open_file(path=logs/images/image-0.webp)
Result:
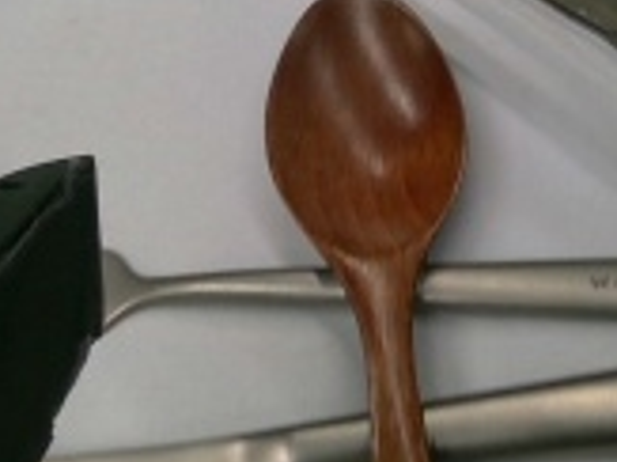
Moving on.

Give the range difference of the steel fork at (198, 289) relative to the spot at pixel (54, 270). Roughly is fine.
86 millimetres.
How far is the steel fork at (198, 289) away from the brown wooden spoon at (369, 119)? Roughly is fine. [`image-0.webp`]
49 millimetres.
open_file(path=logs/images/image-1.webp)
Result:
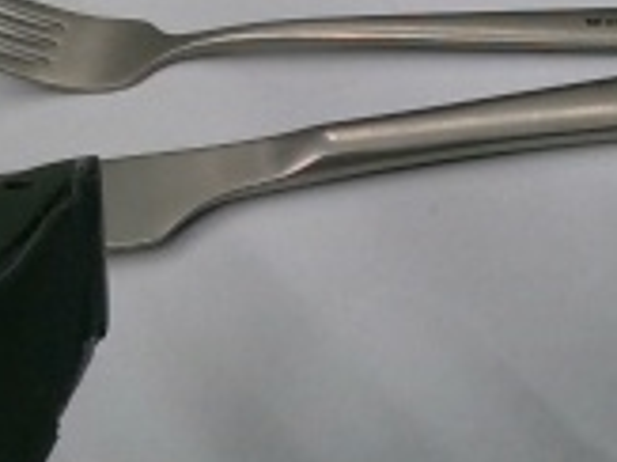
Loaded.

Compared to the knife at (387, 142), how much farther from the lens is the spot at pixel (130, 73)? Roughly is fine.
24 millimetres.
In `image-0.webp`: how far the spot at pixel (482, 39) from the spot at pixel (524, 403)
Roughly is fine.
92 millimetres.
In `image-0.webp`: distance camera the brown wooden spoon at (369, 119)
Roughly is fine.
163 millimetres.
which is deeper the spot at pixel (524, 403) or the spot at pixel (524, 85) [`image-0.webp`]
The spot at pixel (524, 85).
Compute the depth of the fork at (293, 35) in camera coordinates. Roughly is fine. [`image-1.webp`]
177 millimetres.
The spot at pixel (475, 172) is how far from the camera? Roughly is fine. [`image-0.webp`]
176 millimetres.
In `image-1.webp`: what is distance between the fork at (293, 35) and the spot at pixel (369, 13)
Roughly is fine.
20 millimetres.
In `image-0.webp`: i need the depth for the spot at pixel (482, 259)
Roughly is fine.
165 millimetres.
